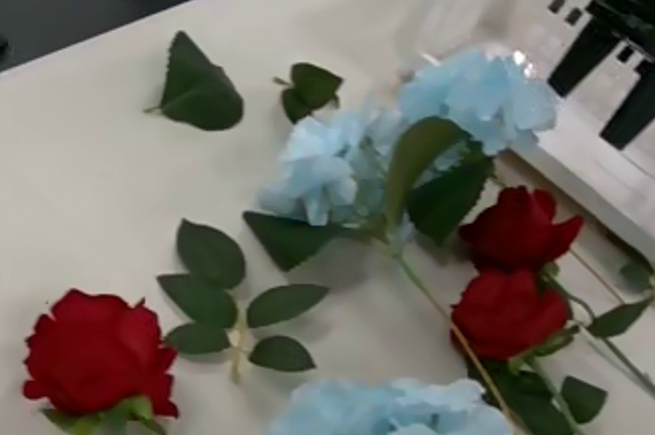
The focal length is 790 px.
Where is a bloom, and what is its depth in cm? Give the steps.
Position in the image: (81, 357)
Edge pixels: (29, 351), (175, 354)
Span in the image = √((175 − 29)² + (354 − 351)²) = 146 px
Actual span ≈ 7.8 cm
Distance from the camera = focal length × actual span ÷ span in the image = 790 × 7.8 ÷ 146 = 42.2 cm
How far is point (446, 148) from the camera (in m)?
0.62
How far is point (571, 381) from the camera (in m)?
0.58
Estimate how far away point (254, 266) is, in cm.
58.3
